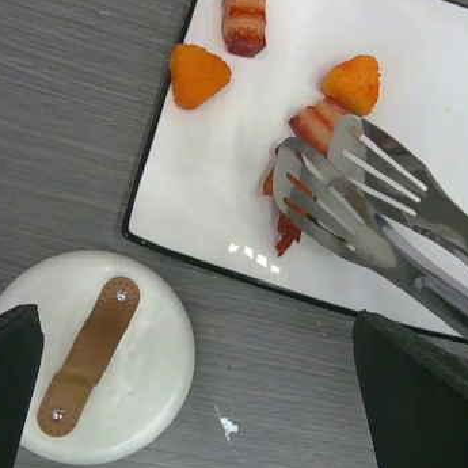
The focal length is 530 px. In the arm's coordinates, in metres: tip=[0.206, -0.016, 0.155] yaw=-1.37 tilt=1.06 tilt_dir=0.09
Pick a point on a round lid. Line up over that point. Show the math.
Round lid: at (139, 395)
Going straight down, the gripper lands at: (148, 330)
Gap right in the image ≈ -0.003 m
Gap up in the image ≈ -0.032 m
Image right, in the arm's axes = (cos(yaw), sin(yaw)) = (cos(-1.37), sin(-1.37)) = (0.199, -0.980)
Image up, in the arm's axes = (-sin(yaw), cos(yaw)) = (0.980, 0.199)
Move = gap right · image right + gap up · image up = -0.003 · (0.199, -0.980) + (-0.032) · (0.980, 0.199) = (-0.032, -0.003) m
New position = tip + move = (0.206, -0.016) + (-0.032, -0.003) = (0.174, -0.019) m
Distance to move = √((-0.032)² + (-0.003)²) = 0.032 m
Lined up already (within 0.02 m)? 0.032 ≥ 0.02, so no
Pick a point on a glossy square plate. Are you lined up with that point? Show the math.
Glossy square plate: at (449, 56)
Going straight down, the gripper lands at: (148, 330)
Gap right in the image ≈ 0.188 m
Gap up in the image ≈ 0.178 m
Image right, in the arm's axes = (cos(yaw), sin(yaw)) = (cos(-1.37), sin(-1.37)) = (0.199, -0.980)
Image up, in the arm's axes = (-sin(yaw), cos(yaw)) = (0.980, 0.199)
Move = gap right · image right + gap up · image up = 0.188 · (0.199, -0.980) + 0.178 · (0.980, 0.199) = (0.212, -0.149) m
New position = tip + move = (0.206, -0.016) + (0.212, -0.149) = (0.418, -0.165) m
Distance to move = √(0.212² + (-0.149)²) = 0.259 m
Lined up (within 0.02 m)? 0.259 ≥ 0.02, so no
